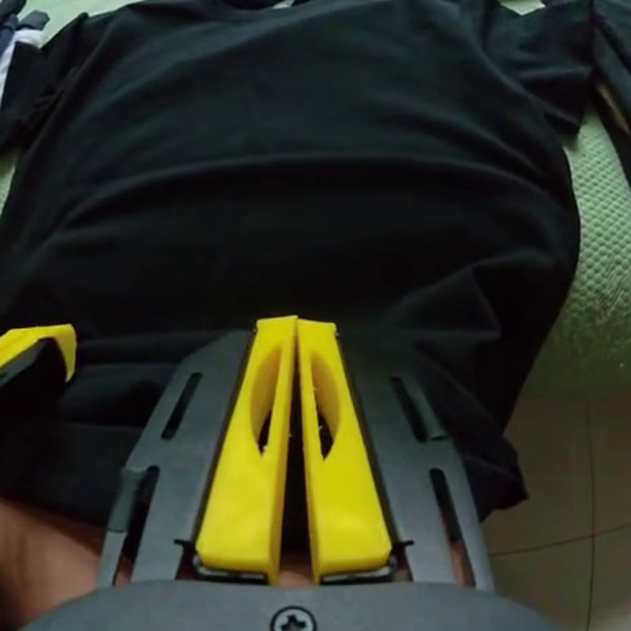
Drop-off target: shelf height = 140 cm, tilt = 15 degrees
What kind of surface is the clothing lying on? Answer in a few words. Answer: A pale green textured cover
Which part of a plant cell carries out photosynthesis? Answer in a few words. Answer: The chloroplast
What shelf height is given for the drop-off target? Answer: The shelf height given is 140 cm.
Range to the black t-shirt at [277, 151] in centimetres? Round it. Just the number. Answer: 24
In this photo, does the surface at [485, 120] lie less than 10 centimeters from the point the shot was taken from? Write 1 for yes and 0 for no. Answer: 0
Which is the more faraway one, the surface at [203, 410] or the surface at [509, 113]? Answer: surface at [509, 113]
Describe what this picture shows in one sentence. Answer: A gripper with yellow and black fingers is held in front of a black t-shirt laid out on a pale green textured surface.
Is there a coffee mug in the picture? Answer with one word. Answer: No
